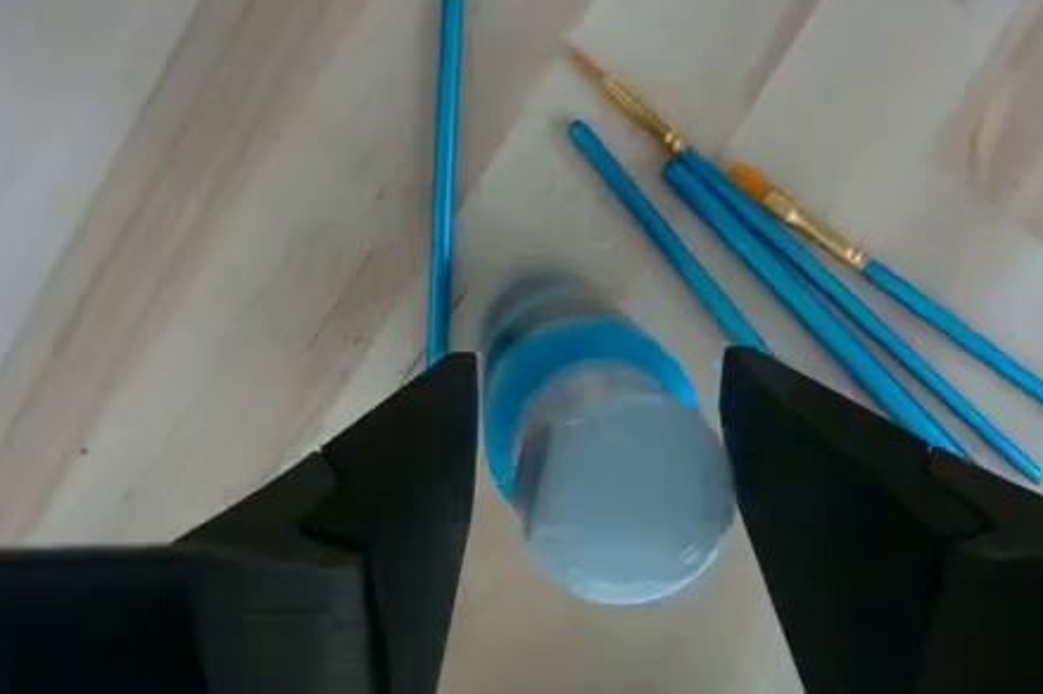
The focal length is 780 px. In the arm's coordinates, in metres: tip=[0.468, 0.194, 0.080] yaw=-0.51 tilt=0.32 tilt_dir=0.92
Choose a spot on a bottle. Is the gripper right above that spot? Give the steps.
Bottle: at (607, 455)
Going straight down, the gripper lands at: (618, 391)
Error right in the image ≈ -0.004 m
Error up in the image ≈ -0.003 m
Image right, in the arm's axes = (cos(yaw), sin(yaw)) = (cos(-0.51), sin(-0.51)) = (0.873, -0.488)
Image up, in the arm's axes = (-sin(yaw), cos(yaw)) = (0.488, 0.873)
Move = error right * image right + error up * image up = -0.004 * (0.873, -0.488) + (-0.003) * (0.488, 0.873) = (-0.005, -0.001) m
Goal = tip + move = (0.468, 0.194) + (-0.005, -0.001) = (0.463, 0.193) m
Distance to move = sqrt((-0.005)^2 + (-0.001)^2) = 0.005 m
Lined up (within 0.02 m)? 0.005 < 0.02, so yes
